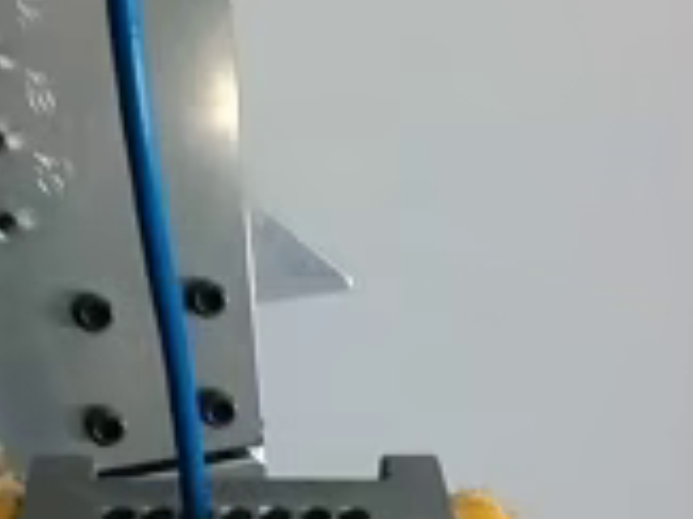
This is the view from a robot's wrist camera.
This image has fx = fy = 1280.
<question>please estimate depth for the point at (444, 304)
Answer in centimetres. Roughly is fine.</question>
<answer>38 centimetres.</answer>
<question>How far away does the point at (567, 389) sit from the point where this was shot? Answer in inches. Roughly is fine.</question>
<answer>16 inches.</answer>
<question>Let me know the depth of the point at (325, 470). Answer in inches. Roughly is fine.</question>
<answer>15 inches.</answer>
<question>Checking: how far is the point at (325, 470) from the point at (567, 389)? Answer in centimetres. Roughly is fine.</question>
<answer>8 centimetres.</answer>
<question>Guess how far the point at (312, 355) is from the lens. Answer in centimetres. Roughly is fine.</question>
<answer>37 centimetres.</answer>
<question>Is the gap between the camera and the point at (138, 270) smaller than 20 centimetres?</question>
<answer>No.</answer>
